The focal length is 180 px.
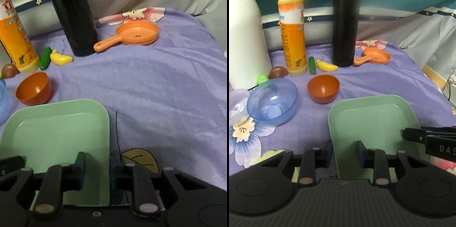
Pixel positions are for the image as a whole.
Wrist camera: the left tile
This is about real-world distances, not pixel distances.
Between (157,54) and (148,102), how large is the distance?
4.58 inches

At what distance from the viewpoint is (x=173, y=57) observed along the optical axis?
29.5cm

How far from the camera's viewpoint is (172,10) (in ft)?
1.249

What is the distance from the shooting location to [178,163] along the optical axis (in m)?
0.184

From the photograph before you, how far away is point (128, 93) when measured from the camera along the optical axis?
26.2cm

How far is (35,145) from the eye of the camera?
17.3 centimetres

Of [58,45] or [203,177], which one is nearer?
[203,177]

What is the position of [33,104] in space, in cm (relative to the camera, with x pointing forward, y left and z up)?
(26.4, 12.8, 1.4)

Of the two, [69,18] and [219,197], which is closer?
[219,197]

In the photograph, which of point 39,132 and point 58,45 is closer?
point 39,132

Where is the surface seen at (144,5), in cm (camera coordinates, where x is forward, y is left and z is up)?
(37.8, -8.3, 26.9)

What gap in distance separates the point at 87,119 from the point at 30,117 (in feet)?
0.234

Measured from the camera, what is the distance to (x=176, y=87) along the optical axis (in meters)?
0.254

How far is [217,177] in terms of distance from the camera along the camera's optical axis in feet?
0.542

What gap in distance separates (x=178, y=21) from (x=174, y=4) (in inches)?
2.17

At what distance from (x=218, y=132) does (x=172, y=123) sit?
64 millimetres

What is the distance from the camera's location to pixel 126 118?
0.235 m
